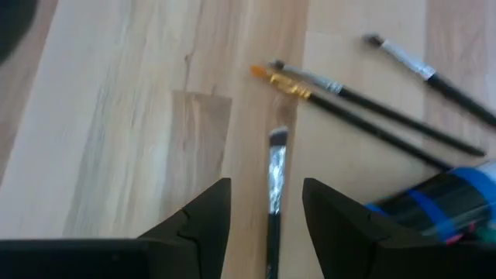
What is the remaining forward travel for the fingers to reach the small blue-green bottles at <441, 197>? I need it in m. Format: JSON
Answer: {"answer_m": 0.020}
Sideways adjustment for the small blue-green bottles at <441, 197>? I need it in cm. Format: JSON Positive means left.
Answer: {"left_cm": -9.4}
